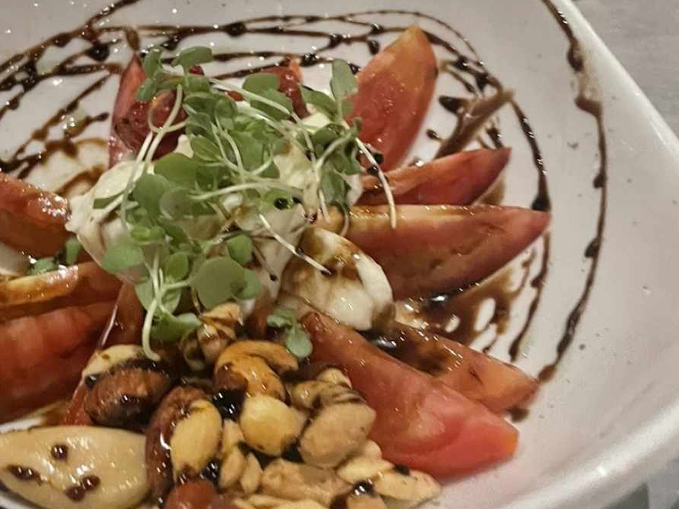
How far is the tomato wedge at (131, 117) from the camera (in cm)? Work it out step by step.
Opposite edges: (136, 55), (124, 158)
Real size ~ 3.2 cm
Size in the image = sqrt((136 - 124)**2 + (158 - 55)**2) = 104 px
Focal length ~ 1020 px
Depth = focal length * real size / size in the image = 1020 * 3.2 / 104 = 31.4 cm
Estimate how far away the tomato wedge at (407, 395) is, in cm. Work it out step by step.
Opposite edges: (303, 321), (517, 444)
Real size ~ 5.3 cm
Size in the image = sqrt((517 - 303)**2 + (444 - 321)**2) = 247 px
Depth = focal length * real size / size in the image = 1020 * 5.3 / 247 = 21.9 cm
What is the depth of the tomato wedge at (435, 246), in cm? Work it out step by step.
Opposite edges: (345, 233), (543, 232)
Real size ~ 5.3 cm
Size in the image = sqrt((543 - 345)**2 + (233 - 232)**2) = 198 px
Depth = focal length * real size / size in the image = 1020 * 5.3 / 198 = 27.3 cm
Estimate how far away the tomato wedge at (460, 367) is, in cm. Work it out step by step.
Opposite edges: (384, 330), (530, 402)
Real size ~ 3.8 cm
Size in the image = sqrt((530 - 384)**2 + (402 - 330)**2) = 163 px
Depth = focal length * real size / size in the image = 1020 * 3.8 / 163 = 23.8 cm
